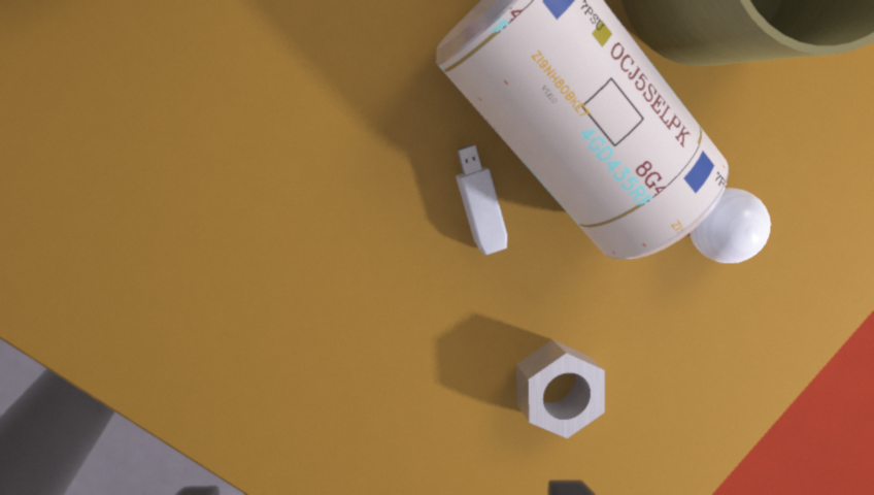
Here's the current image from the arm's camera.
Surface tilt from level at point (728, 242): 36°
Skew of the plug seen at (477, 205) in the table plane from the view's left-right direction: 73°
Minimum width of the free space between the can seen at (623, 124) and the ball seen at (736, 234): 1.8 cm
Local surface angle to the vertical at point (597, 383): 90°
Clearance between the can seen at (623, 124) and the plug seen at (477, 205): 1.4 cm
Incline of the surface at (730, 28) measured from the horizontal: 90°
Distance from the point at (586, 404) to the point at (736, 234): 10.7 cm
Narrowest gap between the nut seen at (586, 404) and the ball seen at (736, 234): 7.4 cm
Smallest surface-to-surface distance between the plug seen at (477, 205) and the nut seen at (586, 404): 5.7 cm
